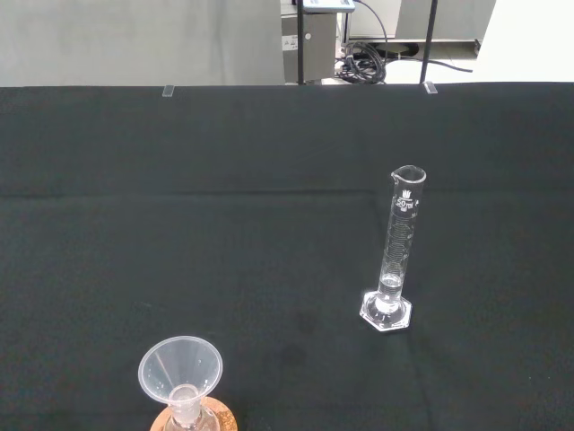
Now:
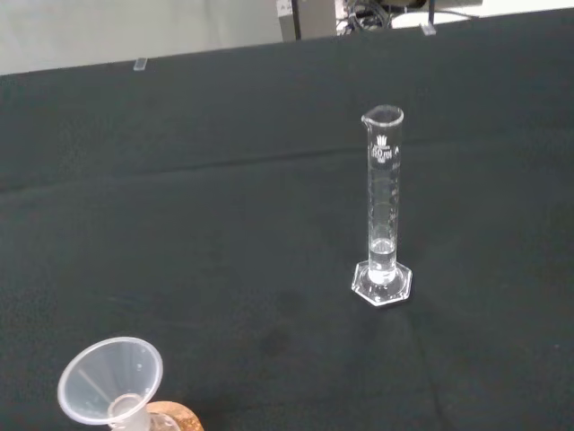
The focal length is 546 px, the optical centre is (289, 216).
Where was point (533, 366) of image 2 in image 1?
[510, 392]
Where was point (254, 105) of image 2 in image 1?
[274, 141]
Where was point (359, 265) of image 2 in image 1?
[367, 294]
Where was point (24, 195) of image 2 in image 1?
[64, 203]
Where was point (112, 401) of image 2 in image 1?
[174, 388]
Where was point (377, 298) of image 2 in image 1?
[381, 324]
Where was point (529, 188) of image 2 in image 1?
[513, 241]
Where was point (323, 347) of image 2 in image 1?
[334, 362]
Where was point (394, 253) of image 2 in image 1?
[400, 288]
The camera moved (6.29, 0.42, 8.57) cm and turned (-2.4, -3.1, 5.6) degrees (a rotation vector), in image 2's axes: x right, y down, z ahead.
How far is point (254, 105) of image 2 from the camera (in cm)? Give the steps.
Match in image 1: (274, 141)
Lens distortion: small
Without the rotation = (274, 141) rotated by (2.4, 3.1, -5.6) degrees = (295, 118)
Shift in x = 295 - 254 = 41 px
Pixels from centre = 295 - 289 = 6 px
Depth = (focal length * move right - pixels from centre * move ahead) / shift = (546 * 6.29 - 6 * 8.57) / 41 = (3434.34 - 51.42) / 41 = 3382.92 / 41 = 82.5 cm
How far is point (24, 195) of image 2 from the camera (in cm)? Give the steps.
Match in image 1: (64, 203)
Lens distortion: small
Without the rotation = (64, 203) rotated by (2.4, 3.1, -5.6) degrees = (96, 201)
Shift in x = 96 - 24 = 72 px
Pixels from centre = 96 - 289 = -193 px
Depth = (focal length * move right - pixels from centre * move ahead) / shift = (546 * 6.29 - (-193) * 8.57) / 72 = (3434.34 - (-1654.01)) / 72 = 5088.35 / 72 = 70.7 cm
